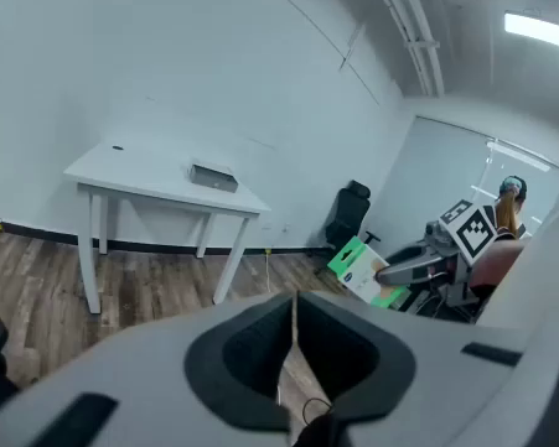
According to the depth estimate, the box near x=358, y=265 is 0.9 feet from the camera.
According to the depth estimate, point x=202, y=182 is 2.7 feet from the camera.
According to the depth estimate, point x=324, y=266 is 7.5 feet from the camera.
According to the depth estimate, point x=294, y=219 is 6.6 feet from the camera.
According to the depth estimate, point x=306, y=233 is 7.5 feet from the camera.
